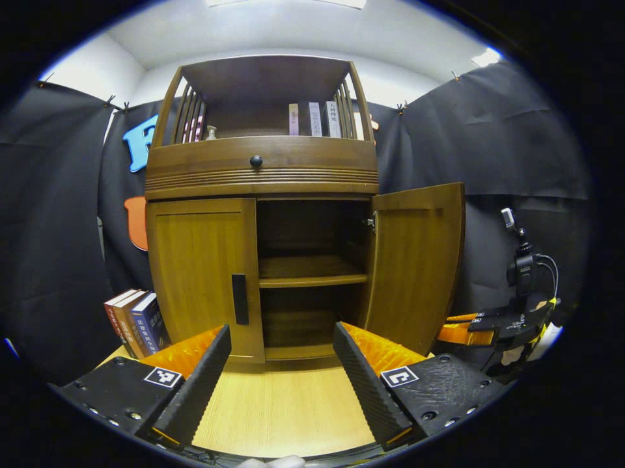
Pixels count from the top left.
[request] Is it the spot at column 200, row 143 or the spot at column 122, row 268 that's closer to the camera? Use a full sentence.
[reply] Measured from the camera, the closer of the spot at column 200, row 143 and the spot at column 122, row 268 is the spot at column 200, row 143.
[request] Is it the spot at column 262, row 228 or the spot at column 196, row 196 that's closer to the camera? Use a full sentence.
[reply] Measured from the camera, the closer of the spot at column 262, row 228 and the spot at column 196, row 196 is the spot at column 196, row 196.
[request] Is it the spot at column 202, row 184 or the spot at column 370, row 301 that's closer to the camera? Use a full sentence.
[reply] Measured from the camera, the closer of the spot at column 202, row 184 and the spot at column 370, row 301 is the spot at column 202, row 184.
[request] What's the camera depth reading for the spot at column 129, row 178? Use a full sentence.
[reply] The camera sees the spot at column 129, row 178 at a depth of 28 inches.
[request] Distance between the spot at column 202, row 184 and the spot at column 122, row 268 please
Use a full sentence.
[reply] The spot at column 202, row 184 and the spot at column 122, row 268 sit about 34 inches from each other.
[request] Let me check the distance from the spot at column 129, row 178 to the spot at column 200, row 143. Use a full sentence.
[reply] Measured point to point, the spot at column 129, row 178 and the spot at column 200, row 143 are 29 inches apart.
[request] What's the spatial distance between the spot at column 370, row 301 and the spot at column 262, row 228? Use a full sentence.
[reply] The spot at column 370, row 301 and the spot at column 262, row 228 are 19 inches apart.
